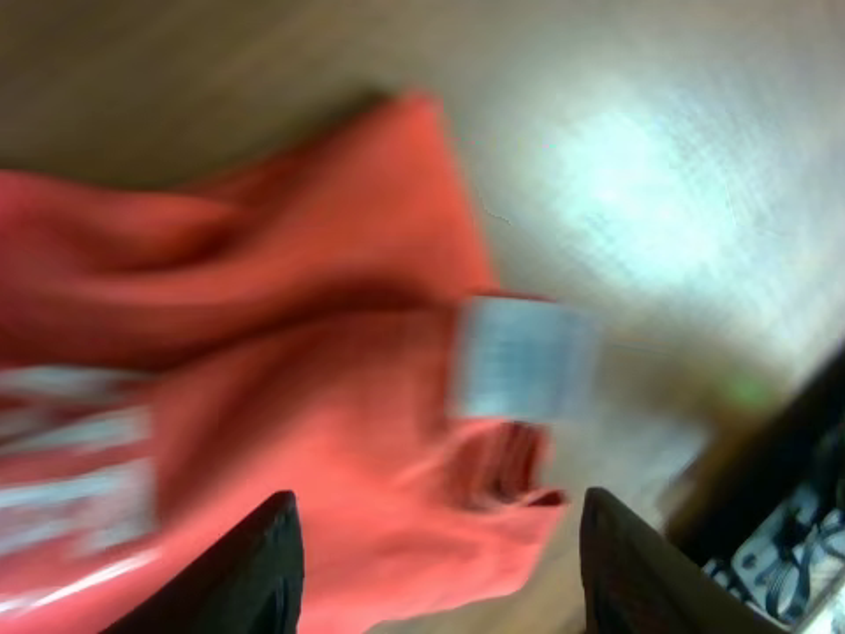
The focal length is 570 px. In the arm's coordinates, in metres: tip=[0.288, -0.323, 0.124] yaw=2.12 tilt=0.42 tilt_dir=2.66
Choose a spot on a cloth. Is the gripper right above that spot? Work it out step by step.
Cloth: pixel (273, 284)
Where the gripper would land: (342, 366)
Offset right in the picture ≈ -0.017 m
Offset up in the picture ≈ 0.022 m
Picture right, in the arm's axes = (cos(yaw), sin(yaw)) = (cos(2.12), sin(2.12)) = (-0.522, 0.853)
Picture up, in the arm's axes = (-sin(yaw), cos(yaw)) = (-0.853, -0.522)
Move = offset right × picture right + offset up × picture up = -0.017 × (-0.522, 0.853) + 0.022 × (-0.853, -0.522) = (-0.010, -0.026) m
Goal = tip + move = (0.288, -0.323) + (-0.010, -0.026) = (0.278, -0.349) m
Length of the move = √((-0.010)² + (-0.026)²) = 0.028 m
Lined up (within 0.02 m)? 0.028 ≥ 0.02, so no
